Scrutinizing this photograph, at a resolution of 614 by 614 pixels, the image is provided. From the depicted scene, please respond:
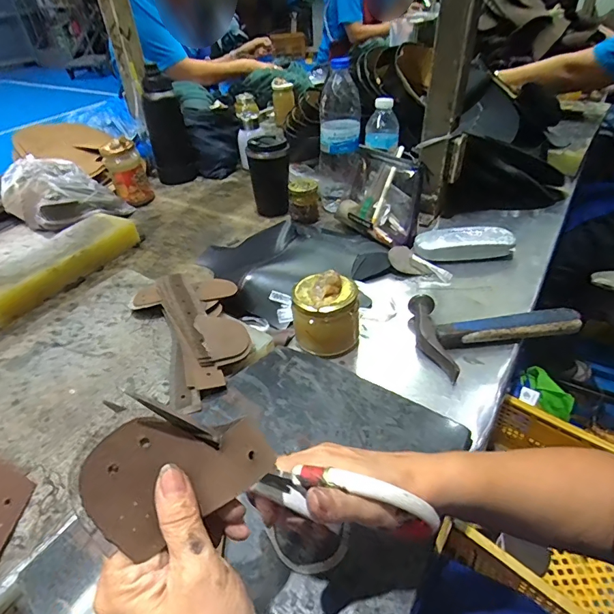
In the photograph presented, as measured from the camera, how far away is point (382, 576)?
0.319 m

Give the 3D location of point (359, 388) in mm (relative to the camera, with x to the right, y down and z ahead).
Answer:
(57, 88, 450)

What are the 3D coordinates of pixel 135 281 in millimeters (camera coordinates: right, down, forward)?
(-262, -39, 634)

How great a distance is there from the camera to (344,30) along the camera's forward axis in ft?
6.964

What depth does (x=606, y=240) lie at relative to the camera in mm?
1012

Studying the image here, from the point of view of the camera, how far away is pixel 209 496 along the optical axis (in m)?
0.220

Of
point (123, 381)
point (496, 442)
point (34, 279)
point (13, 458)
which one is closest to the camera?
point (13, 458)

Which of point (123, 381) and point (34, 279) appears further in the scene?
point (34, 279)

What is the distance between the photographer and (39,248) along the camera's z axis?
0.739m

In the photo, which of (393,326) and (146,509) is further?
(393,326)

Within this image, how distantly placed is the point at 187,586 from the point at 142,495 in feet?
0.155

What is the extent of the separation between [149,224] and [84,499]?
0.780 meters

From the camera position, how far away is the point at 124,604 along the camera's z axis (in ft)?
0.598

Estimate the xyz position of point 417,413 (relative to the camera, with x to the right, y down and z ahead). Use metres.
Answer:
(0.113, 0.110, 0.427)

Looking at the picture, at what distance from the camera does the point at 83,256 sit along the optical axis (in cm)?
73.5

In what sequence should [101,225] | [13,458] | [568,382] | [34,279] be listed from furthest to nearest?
[568,382]
[101,225]
[34,279]
[13,458]

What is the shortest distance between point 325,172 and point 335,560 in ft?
2.673

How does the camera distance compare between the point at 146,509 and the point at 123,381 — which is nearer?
the point at 146,509

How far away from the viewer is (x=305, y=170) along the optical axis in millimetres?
988

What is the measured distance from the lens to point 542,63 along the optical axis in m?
1.028

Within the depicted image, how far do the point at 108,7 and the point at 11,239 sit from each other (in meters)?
0.600

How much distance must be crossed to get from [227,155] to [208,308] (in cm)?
63.7

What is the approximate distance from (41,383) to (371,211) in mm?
574
